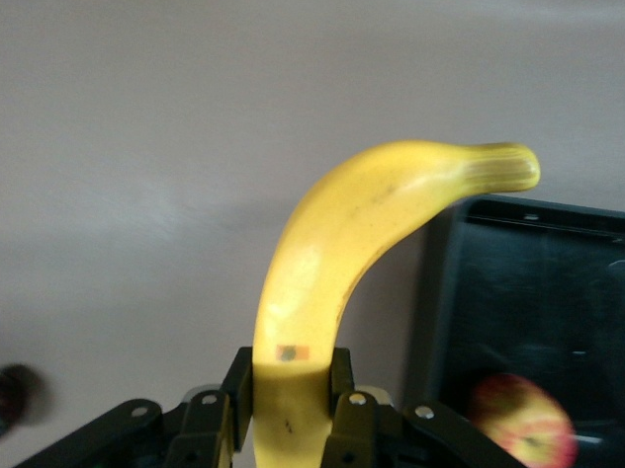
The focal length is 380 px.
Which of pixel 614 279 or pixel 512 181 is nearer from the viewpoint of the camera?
pixel 512 181

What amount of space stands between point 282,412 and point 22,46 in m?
0.396

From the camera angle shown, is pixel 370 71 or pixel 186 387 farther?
pixel 186 387

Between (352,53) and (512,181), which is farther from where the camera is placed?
(352,53)

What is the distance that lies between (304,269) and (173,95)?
27.6cm

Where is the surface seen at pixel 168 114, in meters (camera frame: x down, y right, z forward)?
(-0.106, -0.127, 0.340)

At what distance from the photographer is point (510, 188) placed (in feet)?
0.441

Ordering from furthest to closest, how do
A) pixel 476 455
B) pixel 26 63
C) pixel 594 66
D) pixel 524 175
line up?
pixel 26 63, pixel 594 66, pixel 524 175, pixel 476 455

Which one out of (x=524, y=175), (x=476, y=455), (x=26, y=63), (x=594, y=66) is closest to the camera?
(x=476, y=455)

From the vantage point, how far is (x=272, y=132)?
337mm

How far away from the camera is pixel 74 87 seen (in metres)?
0.342

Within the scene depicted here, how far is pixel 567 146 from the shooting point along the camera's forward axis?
1.072ft

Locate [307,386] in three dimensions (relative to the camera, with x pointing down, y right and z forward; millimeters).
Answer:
(54, -2, 134)

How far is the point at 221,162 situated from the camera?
340 millimetres

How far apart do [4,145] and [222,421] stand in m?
0.374

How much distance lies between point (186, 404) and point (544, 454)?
11.08 inches

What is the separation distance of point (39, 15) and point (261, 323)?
1.234ft

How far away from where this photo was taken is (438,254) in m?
0.270

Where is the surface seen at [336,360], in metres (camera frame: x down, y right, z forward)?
(0.049, 0.009, 0.147)

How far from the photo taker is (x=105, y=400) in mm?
358

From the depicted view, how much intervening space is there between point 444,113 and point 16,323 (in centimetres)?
43.4

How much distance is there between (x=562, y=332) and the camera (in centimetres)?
33.4

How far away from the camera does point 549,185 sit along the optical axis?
0.329 m
